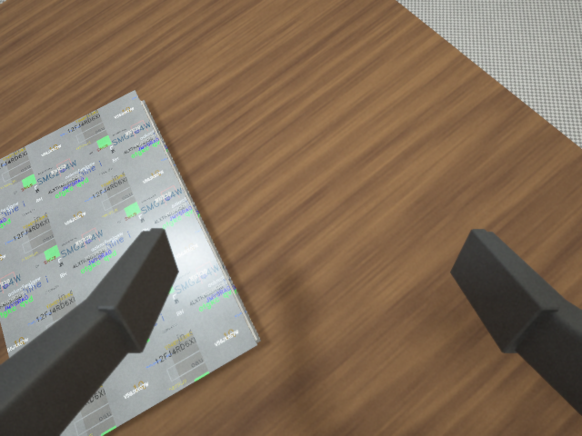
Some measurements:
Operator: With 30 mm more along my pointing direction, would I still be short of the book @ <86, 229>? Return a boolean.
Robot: True
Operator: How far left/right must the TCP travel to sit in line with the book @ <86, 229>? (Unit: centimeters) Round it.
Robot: It's 14 cm to the left.
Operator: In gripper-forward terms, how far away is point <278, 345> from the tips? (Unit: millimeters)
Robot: Looks like 13 mm.
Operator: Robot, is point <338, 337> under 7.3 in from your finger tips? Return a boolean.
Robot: True
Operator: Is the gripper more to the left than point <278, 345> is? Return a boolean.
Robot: False
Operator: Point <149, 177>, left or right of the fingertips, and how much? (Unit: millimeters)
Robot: It comes to 104 mm to the left.
